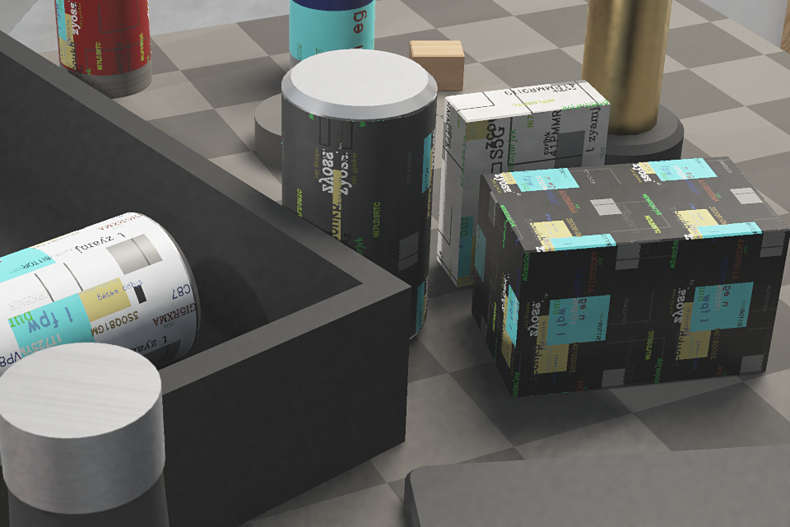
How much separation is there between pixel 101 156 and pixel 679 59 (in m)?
0.412

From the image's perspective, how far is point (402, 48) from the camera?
1.011 metres

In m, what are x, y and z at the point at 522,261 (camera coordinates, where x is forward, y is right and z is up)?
(0.656, 0.052, 0.001)

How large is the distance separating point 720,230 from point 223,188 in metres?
0.211

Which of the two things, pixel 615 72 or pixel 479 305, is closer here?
pixel 479 305

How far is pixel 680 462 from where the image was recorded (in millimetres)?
637

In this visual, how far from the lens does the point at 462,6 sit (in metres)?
1.076

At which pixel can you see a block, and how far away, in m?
[440,62], 0.948 m

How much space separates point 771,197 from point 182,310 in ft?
1.149

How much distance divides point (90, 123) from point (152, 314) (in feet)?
0.457

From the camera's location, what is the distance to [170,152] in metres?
0.716

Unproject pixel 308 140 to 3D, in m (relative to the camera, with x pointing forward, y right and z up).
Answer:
(0.665, -0.036, 0.051)

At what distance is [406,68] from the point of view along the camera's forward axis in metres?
0.687

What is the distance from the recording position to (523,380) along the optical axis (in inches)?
27.06

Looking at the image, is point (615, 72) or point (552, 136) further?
point (615, 72)

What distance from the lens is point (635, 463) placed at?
2.086 feet

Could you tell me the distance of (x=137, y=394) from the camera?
29.2cm

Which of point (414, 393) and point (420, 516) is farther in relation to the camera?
point (414, 393)
